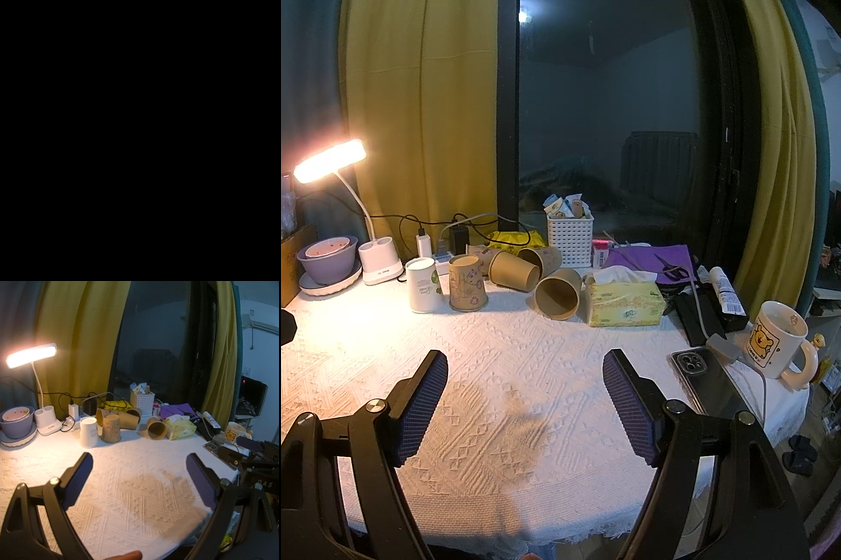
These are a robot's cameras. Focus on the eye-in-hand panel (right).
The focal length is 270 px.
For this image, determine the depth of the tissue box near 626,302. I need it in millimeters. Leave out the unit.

380

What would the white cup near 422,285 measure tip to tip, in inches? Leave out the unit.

4.0

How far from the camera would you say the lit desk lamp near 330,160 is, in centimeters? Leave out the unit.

34.3

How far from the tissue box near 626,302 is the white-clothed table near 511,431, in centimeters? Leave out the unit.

24.7

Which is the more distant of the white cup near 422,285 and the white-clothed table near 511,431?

white cup

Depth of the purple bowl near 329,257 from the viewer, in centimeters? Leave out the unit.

45.0

